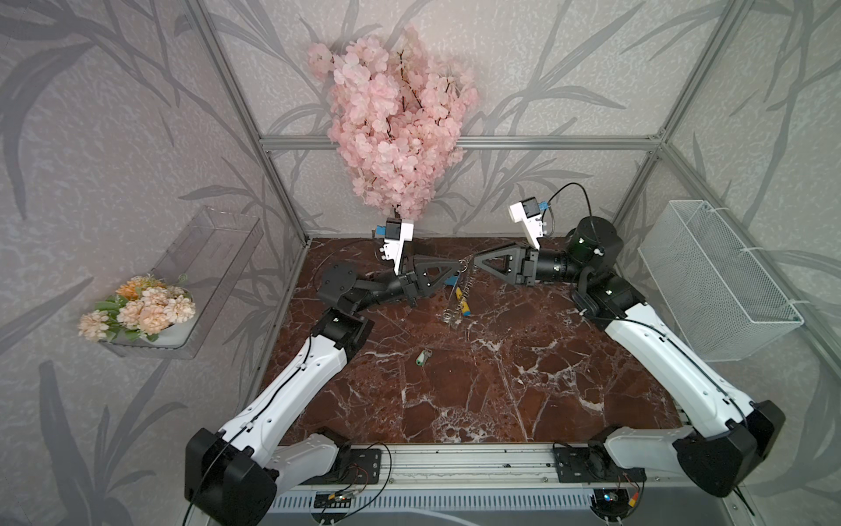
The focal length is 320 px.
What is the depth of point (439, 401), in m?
0.851
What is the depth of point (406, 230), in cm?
53.0
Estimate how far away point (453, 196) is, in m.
1.139
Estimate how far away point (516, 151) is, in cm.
101.5
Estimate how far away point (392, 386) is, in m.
0.874
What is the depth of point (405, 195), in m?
0.768
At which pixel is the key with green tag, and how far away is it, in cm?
(425, 354), 92.9 cm
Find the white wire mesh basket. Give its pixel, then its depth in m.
(707, 303), 0.792 m
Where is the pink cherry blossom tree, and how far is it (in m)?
(396, 133), 0.763 m
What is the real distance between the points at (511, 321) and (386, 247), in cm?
58.6
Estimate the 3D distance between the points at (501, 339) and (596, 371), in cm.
27.3
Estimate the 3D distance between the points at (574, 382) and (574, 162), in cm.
67.4
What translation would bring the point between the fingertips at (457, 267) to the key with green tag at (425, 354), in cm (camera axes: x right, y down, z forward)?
-7.8, 25.5, 35.5
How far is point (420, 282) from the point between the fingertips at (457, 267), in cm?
7.2
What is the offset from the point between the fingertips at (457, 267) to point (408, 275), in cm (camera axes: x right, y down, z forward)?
-8.3, 1.2, -5.1
